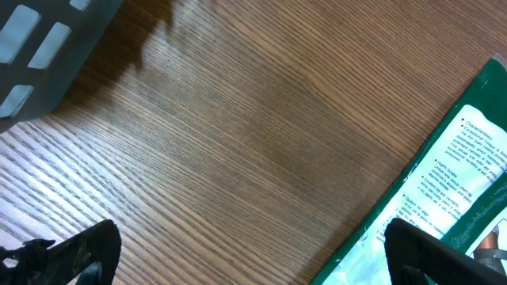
Determine how far the end effector tips are from the green packet. 6.4 inches
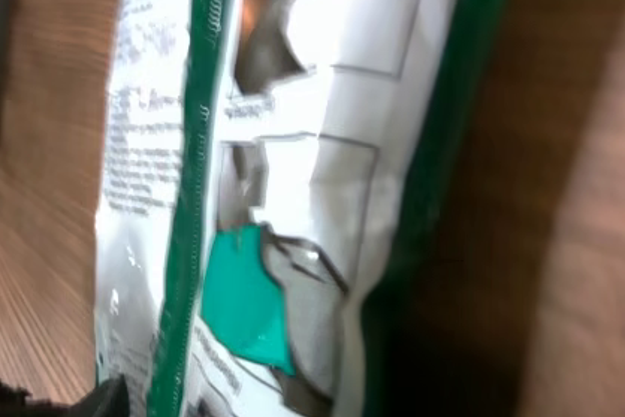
Determine how far the end effector tips are from the green packet. 0.6 inches
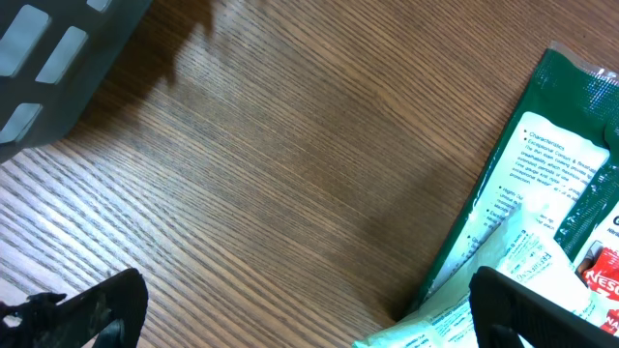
Determine how far the end effector tips are from the green packet seen at (x=555, y=153). 6.6 inches
